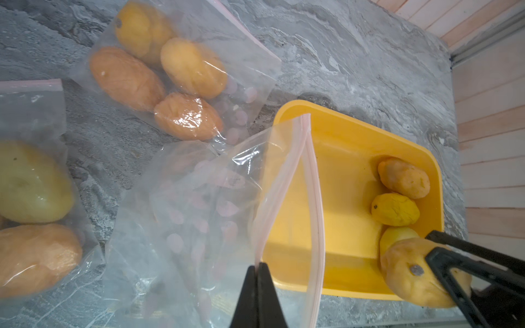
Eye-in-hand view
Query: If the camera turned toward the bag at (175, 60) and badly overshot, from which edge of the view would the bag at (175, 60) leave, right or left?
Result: right
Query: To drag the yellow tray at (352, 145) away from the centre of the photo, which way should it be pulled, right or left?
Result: right
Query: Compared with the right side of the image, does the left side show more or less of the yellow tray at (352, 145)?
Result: less
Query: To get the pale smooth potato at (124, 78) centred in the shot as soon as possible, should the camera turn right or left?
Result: left
